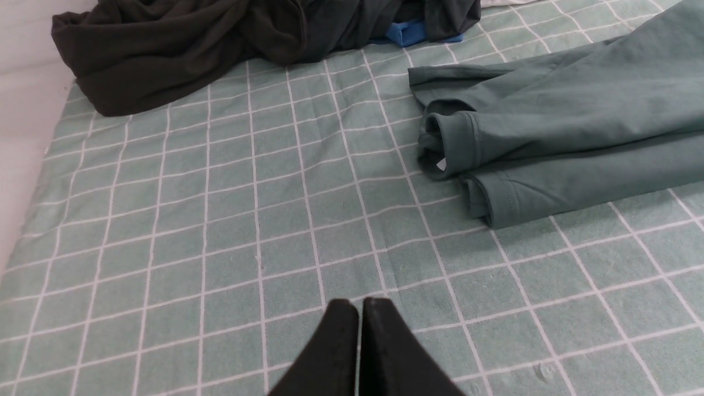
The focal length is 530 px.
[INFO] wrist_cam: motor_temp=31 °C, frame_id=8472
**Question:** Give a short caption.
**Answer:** Clothes lying on a checked cloth

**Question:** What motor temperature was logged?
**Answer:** The logged motor temperature was 31 °C.

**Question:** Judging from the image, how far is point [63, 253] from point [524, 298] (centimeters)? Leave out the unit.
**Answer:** 40.6

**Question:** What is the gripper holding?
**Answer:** The gripper isn't holding anything.

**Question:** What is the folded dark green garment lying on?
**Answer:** A green cloth with pale grid lines

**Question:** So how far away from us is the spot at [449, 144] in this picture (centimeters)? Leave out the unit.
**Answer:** 41.9

